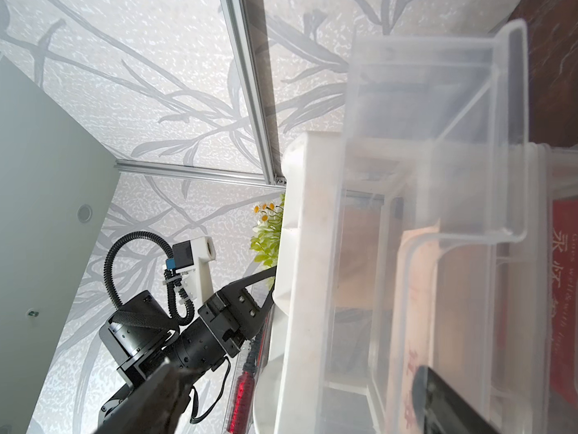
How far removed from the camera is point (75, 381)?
0.768m

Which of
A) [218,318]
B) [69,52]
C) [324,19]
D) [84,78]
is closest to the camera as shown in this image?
[218,318]

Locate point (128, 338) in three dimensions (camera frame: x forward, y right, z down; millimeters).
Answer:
(334, -194, 137)

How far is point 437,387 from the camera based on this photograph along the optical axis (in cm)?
8.0

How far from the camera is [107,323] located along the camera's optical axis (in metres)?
0.338

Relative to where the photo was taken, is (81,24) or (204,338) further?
(81,24)

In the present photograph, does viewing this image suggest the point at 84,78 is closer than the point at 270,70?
No

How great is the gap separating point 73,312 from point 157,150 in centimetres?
51.9

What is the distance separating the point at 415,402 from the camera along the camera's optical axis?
0.085 meters

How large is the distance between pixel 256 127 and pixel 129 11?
29.3 centimetres

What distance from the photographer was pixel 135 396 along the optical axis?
0.258 feet

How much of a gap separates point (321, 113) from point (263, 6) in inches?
9.57

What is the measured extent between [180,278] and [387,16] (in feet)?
1.543

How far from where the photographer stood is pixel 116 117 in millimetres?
761

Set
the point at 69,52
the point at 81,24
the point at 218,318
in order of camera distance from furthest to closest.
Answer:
the point at 69,52 > the point at 81,24 > the point at 218,318

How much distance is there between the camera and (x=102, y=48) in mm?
567

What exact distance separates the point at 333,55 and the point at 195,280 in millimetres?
427

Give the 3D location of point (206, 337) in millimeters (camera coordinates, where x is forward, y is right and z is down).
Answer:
(328, -98, 134)

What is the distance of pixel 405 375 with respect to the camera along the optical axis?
0.088 metres

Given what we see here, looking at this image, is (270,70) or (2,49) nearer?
(270,70)

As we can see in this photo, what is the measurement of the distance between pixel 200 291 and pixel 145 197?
28.68 inches

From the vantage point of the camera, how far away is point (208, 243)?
369 millimetres

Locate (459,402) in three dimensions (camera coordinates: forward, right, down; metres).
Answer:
(0.073, 0.046, 0.046)
